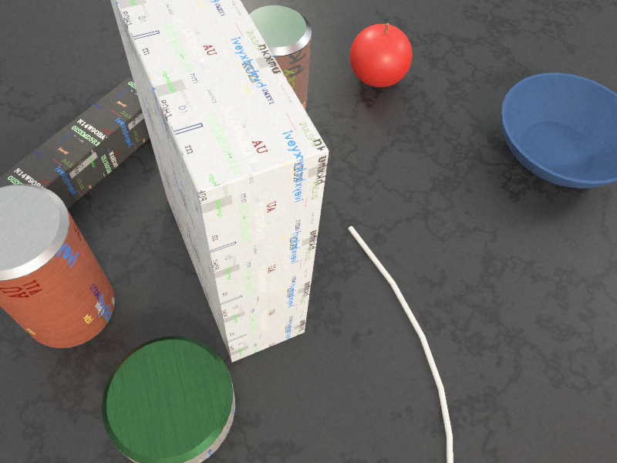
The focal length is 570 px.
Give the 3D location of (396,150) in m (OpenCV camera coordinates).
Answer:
(0.083, -0.075, 0.531)

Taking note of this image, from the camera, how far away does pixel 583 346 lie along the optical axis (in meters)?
0.44

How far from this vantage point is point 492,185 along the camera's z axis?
0.52 m

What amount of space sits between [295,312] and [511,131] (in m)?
0.29

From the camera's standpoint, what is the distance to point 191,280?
452 millimetres

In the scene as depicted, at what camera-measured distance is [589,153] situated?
53.7cm

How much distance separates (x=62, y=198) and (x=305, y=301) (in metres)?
0.23

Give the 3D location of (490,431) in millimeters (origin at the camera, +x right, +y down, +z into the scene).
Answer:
(130, 143, 405)

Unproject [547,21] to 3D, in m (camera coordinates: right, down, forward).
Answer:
(0.269, -0.235, 0.637)

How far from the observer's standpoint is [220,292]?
31.4cm

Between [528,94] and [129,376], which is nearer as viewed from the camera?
[129,376]

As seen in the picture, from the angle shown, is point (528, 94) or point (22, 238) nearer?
point (22, 238)

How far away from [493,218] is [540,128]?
0.12m

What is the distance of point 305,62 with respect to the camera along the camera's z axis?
1.394 feet

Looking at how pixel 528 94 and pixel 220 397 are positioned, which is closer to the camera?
pixel 220 397

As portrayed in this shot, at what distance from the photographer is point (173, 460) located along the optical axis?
35.3cm

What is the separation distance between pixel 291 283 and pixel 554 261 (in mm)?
256

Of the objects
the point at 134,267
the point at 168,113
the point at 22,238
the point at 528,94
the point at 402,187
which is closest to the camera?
the point at 168,113

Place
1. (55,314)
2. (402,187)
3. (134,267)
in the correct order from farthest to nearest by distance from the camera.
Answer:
(402,187) → (134,267) → (55,314)

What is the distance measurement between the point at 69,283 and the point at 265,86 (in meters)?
0.19

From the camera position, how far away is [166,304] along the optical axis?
44.0 cm

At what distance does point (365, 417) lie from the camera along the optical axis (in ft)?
1.33

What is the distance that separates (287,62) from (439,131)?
19.8 centimetres
